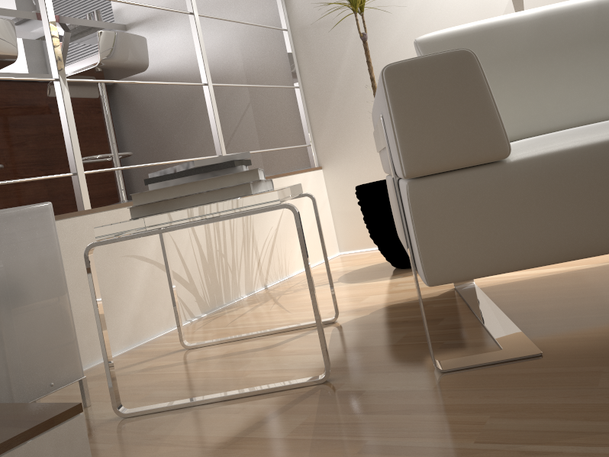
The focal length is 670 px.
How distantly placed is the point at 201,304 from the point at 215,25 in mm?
1756

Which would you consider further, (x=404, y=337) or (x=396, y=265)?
(x=396, y=265)

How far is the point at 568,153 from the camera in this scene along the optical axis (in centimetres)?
112

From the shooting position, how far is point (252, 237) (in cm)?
277

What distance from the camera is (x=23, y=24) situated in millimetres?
3330

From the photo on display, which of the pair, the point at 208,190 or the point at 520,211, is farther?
the point at 208,190

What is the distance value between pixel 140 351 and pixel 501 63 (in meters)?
1.33

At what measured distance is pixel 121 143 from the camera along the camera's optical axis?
401 centimetres

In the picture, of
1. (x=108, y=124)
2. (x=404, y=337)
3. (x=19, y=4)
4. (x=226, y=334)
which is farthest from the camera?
(x=19, y=4)

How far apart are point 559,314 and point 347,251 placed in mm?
1870

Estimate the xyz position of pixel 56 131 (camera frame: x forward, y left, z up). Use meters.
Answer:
(3.55, 1.34, 0.52)

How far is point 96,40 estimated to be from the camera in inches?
154

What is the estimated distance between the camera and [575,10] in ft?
5.67

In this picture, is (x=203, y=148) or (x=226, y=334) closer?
(x=226, y=334)

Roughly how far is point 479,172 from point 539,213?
0.12m

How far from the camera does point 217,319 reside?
2326 millimetres

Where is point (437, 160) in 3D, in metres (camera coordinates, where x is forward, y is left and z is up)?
(1.13, -0.23, 0.12)

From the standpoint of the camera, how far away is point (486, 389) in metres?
1.18

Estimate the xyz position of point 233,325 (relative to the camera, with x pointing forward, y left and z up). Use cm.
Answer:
(218, 23, -30)

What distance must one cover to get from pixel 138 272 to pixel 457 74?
1.40 meters

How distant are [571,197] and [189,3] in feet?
6.50

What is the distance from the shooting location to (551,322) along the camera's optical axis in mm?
1496

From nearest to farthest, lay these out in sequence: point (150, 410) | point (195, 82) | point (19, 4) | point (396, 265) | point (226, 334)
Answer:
point (150, 410) → point (226, 334) → point (396, 265) → point (195, 82) → point (19, 4)
